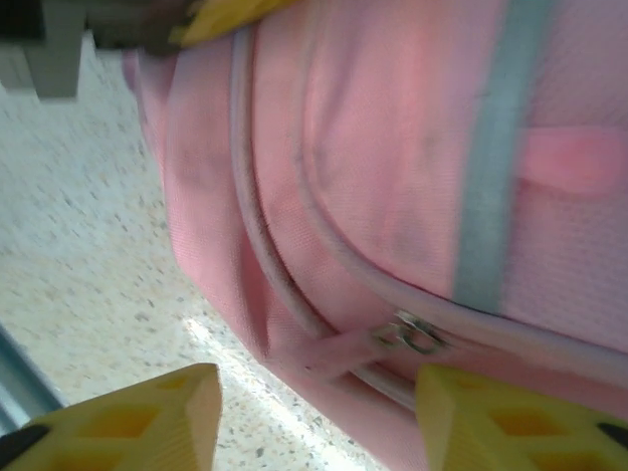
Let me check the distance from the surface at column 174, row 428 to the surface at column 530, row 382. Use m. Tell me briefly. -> Estimated: 0.072 meters.
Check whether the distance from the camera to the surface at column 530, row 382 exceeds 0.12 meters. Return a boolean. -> False
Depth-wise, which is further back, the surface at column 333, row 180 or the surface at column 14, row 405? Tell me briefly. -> Farther: the surface at column 14, row 405
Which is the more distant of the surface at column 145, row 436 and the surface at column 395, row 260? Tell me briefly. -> The surface at column 395, row 260 lies farther out.
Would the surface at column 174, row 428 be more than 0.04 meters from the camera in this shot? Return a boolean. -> True
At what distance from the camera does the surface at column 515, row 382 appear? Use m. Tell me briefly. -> The camera is 0.086 meters from the surface at column 515, row 382.
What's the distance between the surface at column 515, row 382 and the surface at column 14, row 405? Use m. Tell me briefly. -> It's about 0.282 meters.
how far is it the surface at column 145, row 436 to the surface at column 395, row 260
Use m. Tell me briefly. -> The distance is about 0.060 meters.
